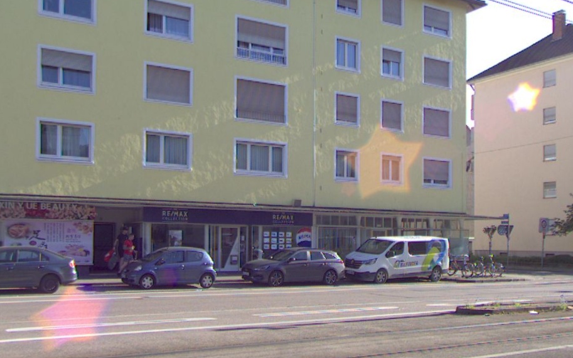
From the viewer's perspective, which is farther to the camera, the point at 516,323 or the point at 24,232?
the point at 24,232

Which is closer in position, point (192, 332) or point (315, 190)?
point (192, 332)

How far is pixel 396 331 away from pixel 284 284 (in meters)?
14.2

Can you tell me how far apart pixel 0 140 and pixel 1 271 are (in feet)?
21.6

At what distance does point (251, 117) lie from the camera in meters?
29.6

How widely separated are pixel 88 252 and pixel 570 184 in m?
37.3

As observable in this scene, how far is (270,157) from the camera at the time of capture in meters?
30.5

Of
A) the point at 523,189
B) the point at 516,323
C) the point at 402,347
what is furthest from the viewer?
the point at 523,189

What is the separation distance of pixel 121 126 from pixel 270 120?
7450mm

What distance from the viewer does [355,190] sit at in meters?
32.7

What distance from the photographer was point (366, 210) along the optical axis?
33.3 meters

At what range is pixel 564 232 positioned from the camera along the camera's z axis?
47688 millimetres

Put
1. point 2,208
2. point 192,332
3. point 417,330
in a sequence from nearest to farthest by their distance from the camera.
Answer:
point 192,332, point 417,330, point 2,208

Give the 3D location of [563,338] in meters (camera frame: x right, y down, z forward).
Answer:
(4.13, 2.29, 9.26)

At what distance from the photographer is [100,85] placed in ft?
84.7

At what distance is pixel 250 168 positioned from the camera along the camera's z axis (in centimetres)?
2955

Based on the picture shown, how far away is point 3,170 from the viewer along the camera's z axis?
2345cm

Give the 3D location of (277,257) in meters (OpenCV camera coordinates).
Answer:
(-0.36, 3.07, 24.64)

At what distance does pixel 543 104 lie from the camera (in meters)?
50.1

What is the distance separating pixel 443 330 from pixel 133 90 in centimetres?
1972

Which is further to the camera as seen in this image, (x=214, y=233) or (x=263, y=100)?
(x=214, y=233)

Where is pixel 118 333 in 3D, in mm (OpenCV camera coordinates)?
(-2610, 2322, 9387)

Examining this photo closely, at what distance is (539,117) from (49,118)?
129ft
